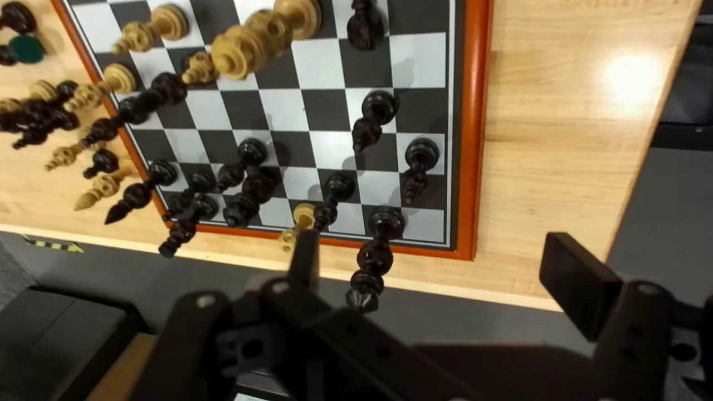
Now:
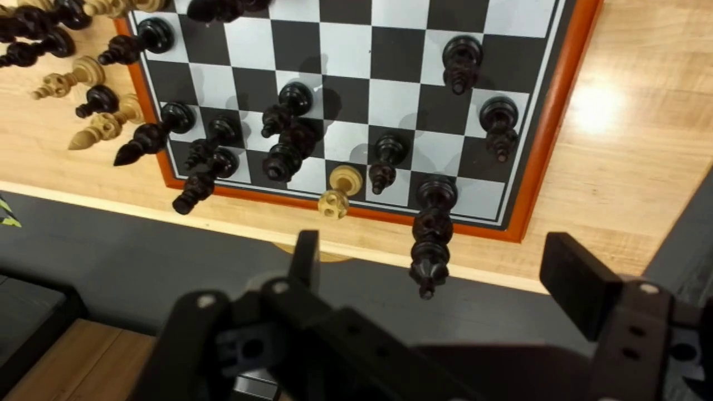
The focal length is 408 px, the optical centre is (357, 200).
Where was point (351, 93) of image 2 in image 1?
[297, 143]
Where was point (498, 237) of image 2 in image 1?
[451, 257]
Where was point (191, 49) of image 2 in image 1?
[163, 118]
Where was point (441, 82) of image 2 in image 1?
hidden
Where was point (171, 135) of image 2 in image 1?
[160, 187]
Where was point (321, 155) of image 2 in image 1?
[283, 195]
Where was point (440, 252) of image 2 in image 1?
[372, 283]
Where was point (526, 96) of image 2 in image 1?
[442, 135]
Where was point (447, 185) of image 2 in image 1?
[393, 215]
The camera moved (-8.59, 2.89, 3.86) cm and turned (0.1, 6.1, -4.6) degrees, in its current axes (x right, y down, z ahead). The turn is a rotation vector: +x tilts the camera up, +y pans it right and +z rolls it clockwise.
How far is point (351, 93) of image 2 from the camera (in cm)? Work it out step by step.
Same point in image 1: (297, 143)
Lens distortion: small
With the camera's turn undone = (297, 143) rotated by (-0.1, -6.1, 4.6) degrees = (257, 136)
Parallax in x = 257 − 351 = -94 px
Pixels from centre = 257 − 357 = -100 px
Depth = (focal length × move right − pixels from centre × move ahead) / parallax = (408 × (-8.59) − (-100) × 3.86) / (-94) = (-3504.72 − (-386)) / (-94) = -3118.72 / (-94) = 33.2 cm
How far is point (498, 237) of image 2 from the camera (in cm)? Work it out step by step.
Same point in image 1: (451, 257)
Lens distortion: small
With the camera's turn undone = (451, 257) rotated by (-0.1, -6.1, 4.6) degrees = (401, 262)
Parallax in x = 401 − 498 = -97 px
Pixels from centre = 401 − 357 = 44 px
Depth = (focal length × move right − pixels from centre × move ahead) / parallax = (408 × (-8.59) − 44 × 3.86) / (-97) = (-3504.72 − 169.84) / (-97) = -3674.56 / (-97) = 37.9 cm
